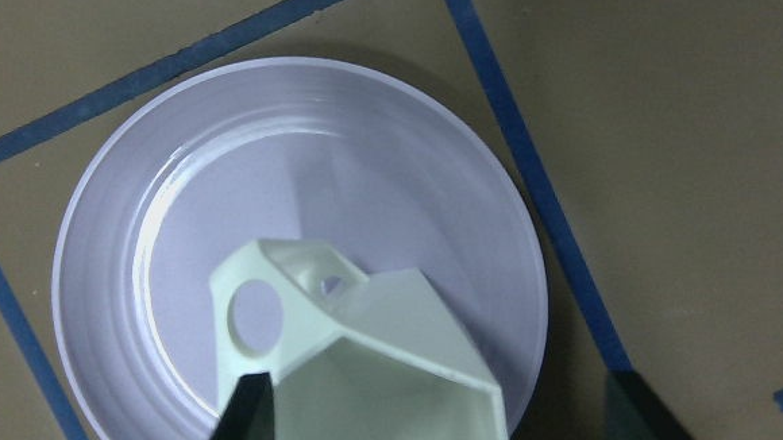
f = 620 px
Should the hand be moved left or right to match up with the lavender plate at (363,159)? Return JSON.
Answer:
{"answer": "left"}
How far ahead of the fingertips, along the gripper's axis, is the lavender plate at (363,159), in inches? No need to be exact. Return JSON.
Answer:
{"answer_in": 4}
